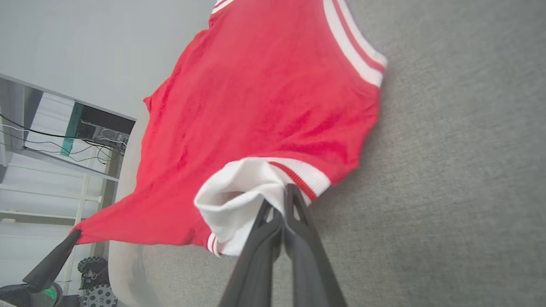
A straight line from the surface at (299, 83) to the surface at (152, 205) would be 0.24m long.
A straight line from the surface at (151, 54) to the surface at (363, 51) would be 0.84m long.
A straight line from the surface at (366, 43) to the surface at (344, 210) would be 0.11m long.
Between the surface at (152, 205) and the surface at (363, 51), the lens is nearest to the surface at (363, 51).
